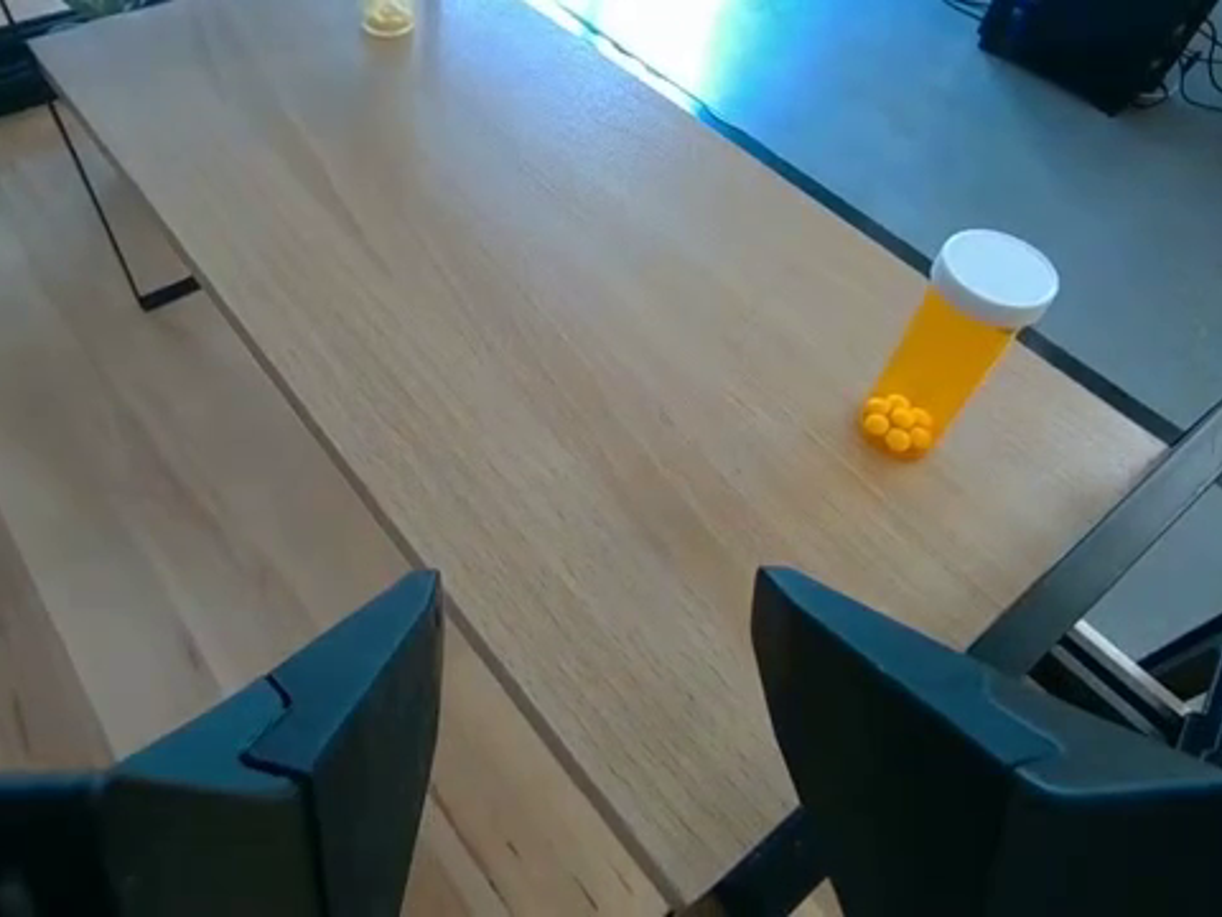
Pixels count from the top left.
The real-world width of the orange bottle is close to 2.3 cm.
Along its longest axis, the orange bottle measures 6.5 cm.
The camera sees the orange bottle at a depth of 20.0 cm.
